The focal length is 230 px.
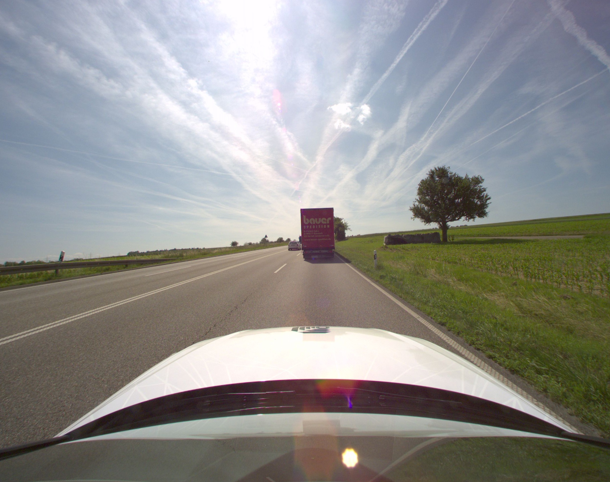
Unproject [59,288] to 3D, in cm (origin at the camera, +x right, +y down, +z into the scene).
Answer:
(-906, 175, 870)

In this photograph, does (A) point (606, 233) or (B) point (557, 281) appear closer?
(B) point (557, 281)

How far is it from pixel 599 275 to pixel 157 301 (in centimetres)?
1420

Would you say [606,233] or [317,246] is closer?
[317,246]

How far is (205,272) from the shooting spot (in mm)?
12107

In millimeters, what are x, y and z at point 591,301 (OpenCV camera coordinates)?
(6851, 1423, 5479)

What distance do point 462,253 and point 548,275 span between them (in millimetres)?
12310

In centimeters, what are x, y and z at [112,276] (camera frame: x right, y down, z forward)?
(-983, 179, 1198)

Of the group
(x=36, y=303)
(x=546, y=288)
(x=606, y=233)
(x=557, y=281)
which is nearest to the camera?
(x=36, y=303)

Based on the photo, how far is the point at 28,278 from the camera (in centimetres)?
1165

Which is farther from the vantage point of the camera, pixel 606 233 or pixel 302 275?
pixel 606 233

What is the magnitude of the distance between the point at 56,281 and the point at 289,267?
34.6 ft

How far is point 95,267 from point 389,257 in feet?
62.0

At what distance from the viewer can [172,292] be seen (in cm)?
724

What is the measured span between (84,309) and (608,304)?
1222 centimetres

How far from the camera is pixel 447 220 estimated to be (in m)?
35.6

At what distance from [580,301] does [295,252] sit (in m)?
25.7

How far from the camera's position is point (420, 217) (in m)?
36.8

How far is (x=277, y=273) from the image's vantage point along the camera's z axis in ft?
35.4

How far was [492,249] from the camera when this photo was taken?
21226 millimetres

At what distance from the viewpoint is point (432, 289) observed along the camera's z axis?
6.54 m

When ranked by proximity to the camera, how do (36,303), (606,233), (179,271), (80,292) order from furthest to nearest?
(606,233), (179,271), (80,292), (36,303)

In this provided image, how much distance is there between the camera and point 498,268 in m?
10.5
